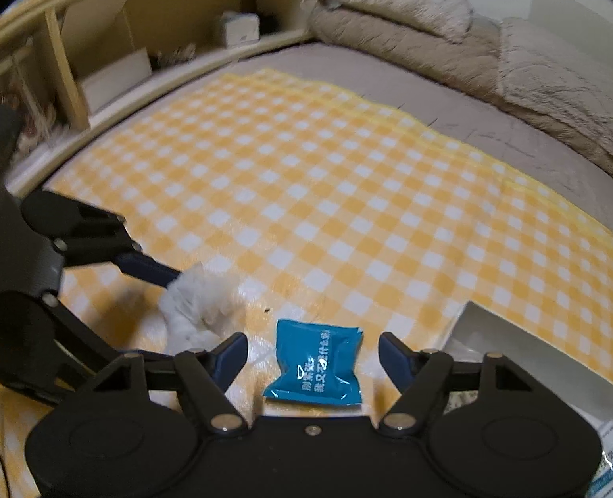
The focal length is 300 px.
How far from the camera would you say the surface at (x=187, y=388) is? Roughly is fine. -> 0.07 m
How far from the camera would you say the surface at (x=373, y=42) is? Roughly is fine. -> 0.60 m
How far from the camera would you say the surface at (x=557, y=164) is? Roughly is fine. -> 0.38 m
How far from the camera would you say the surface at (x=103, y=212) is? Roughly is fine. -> 0.18 m
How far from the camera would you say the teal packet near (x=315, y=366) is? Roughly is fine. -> 0.19 m
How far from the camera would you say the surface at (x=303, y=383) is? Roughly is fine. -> 0.18 m
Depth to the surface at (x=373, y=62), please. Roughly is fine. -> 0.60 m
